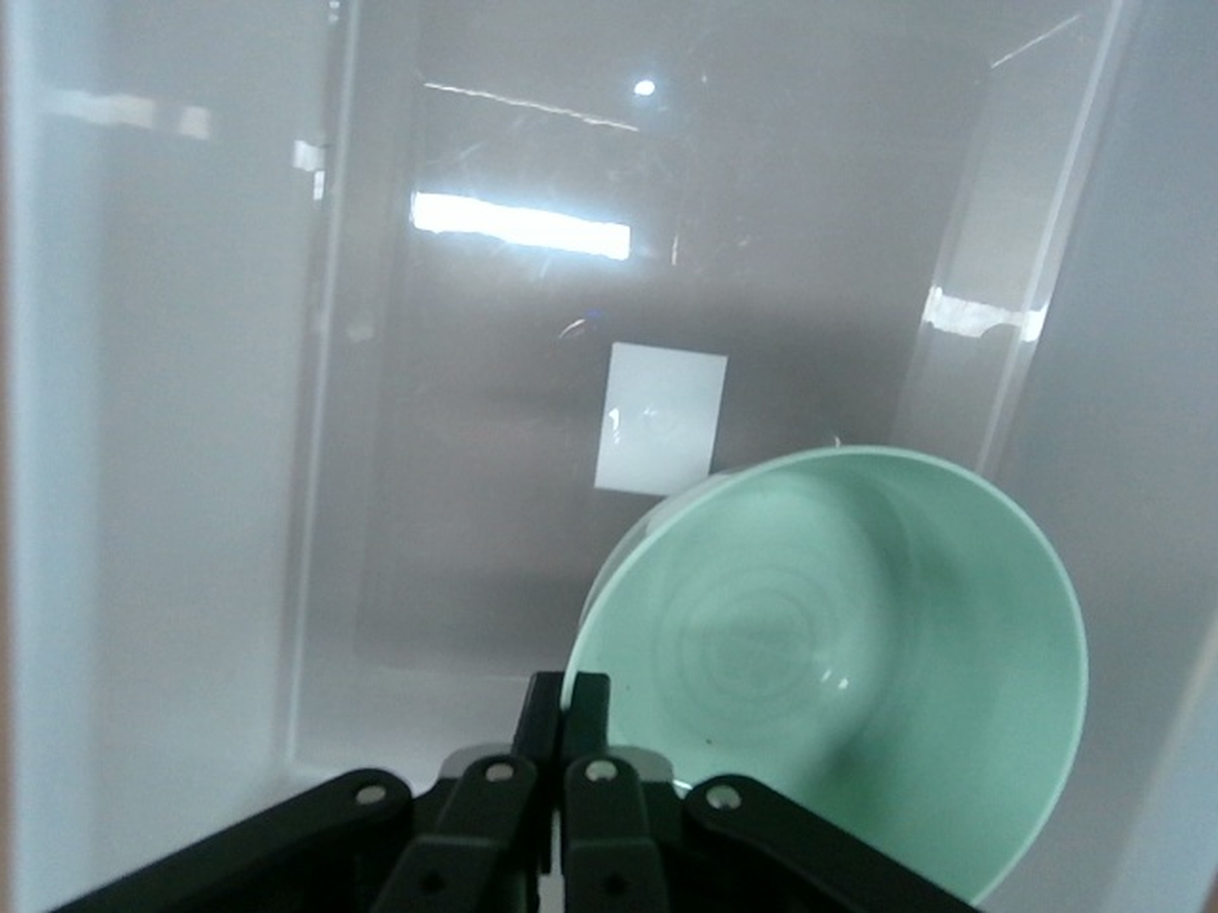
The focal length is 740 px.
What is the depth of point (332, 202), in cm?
21.4
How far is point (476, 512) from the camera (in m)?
0.235
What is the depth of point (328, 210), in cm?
21.4
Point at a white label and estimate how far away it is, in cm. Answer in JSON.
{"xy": [657, 421], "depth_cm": 22.9}
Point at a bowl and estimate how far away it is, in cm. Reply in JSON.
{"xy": [857, 657], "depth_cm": 22.3}
